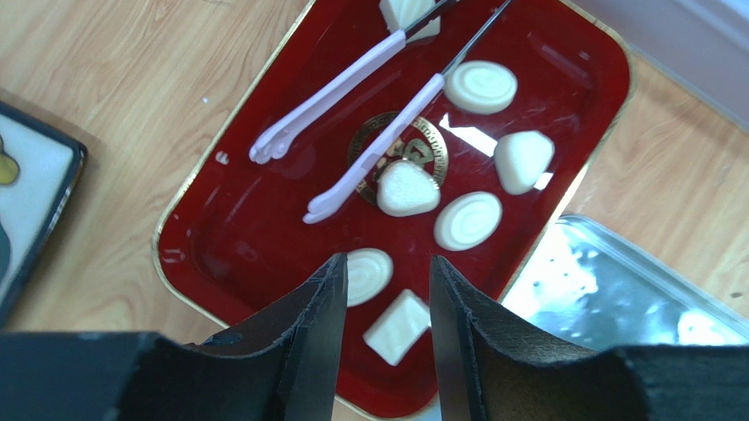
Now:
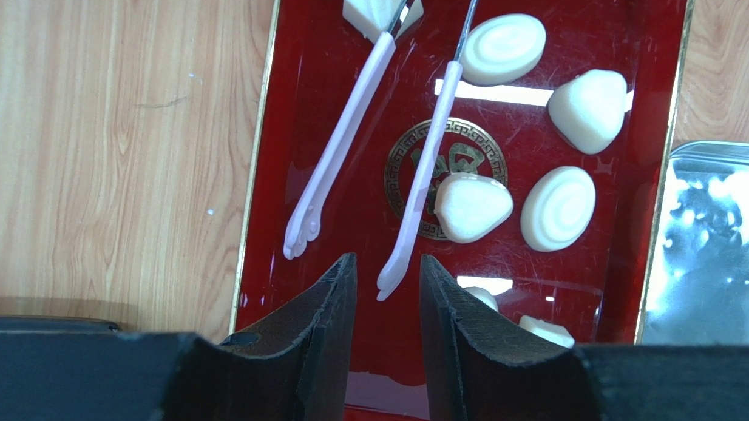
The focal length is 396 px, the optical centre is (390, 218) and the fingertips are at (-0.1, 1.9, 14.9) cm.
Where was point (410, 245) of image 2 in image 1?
[348, 191]
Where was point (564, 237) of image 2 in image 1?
[461, 240]
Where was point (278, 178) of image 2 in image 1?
[271, 98]
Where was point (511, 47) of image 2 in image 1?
[486, 86]
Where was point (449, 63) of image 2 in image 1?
[436, 74]
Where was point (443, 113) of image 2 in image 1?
[415, 107]
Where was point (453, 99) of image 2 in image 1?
[428, 103]
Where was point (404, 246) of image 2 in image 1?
[342, 188]
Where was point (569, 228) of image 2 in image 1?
[468, 235]
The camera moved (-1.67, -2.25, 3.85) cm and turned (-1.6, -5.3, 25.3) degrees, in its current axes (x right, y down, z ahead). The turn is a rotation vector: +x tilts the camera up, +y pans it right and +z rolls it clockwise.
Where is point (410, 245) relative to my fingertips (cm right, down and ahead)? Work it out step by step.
In image 1: (348, 191)
Lens distortion: small
Without the rotation = (348, 191) rotated by (1.6, 5.3, -25.3) degrees = (374, 193)
Parallax in y = 193 - 245 = -52 px
Pixels from centre = 193 - 218 = -25 px
Depth = (focal length × move down - pixels from centre × move ahead) / parallax = (396 × (-2.25) - (-25) × 3.85) / (-52) = (-891 - (-96.25)) / (-52) = -794.75 / (-52) = 15.3 cm
Right of the camera = (x - centre x) × depth / focal length = (410 - 390) × 15.3 / 396 = 0.8 cm
Down from the camera = (y - centre y) × depth / focal length = (245 - 218) × 15.3 / 396 = 1.0 cm
Offset = (right, down, depth) - fingertips = (0.8, 1.0, 15.3) - (-0.1, 1.9, 14.9) = (0.9, -0.9, 0.4) cm
Between the fingers? maybe
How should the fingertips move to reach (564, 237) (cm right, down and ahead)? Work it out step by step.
In image 1: (461, 240)
Lens distortion: small
Without the rotation = (461, 240) rotated by (1.6, 5.3, -25.3) degrees = (499, 188)
Parallax in x = 499 - 564 = -65 px
Pixels from centre = 499 - 390 = 109 px
Depth = (focal length × move right - pixels from centre × move ahead) / parallax = (396 × (-1.67) - 109 × 3.85) / (-65) = (-661.32 - 419.65) / (-65) = -1080.97 / (-65) = 16.6 cm
Right of the camera = (x - centre x) × depth / focal length = (564 - 390) × 16.6 / 396 = 7.3 cm
Down from the camera = (y - centre y) × depth / focal length = (237 - 218) × 16.6 / 396 = 0.8 cm
Offset = (right, down, depth) - fingertips = (7.3, 0.8, 16.6) - (-0.1, 1.9, 14.9) = (7.4, -1.1, 1.7) cm
Between the fingers? no
